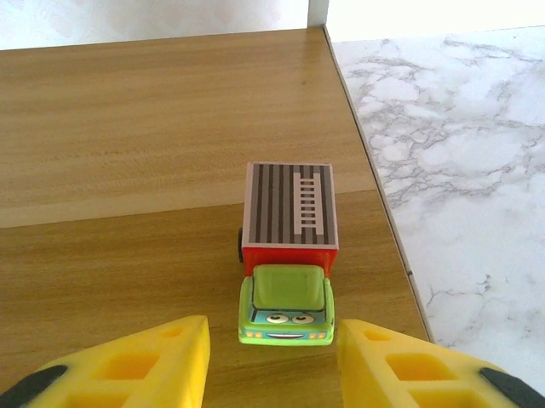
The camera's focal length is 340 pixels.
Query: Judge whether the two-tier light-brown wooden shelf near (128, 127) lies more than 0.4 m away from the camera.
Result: No
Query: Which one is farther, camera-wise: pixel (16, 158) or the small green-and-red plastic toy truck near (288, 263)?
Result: Pixel (16, 158)
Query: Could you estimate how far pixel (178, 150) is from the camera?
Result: 0.152 m
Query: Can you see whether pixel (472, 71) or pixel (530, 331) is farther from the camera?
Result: Pixel (472, 71)
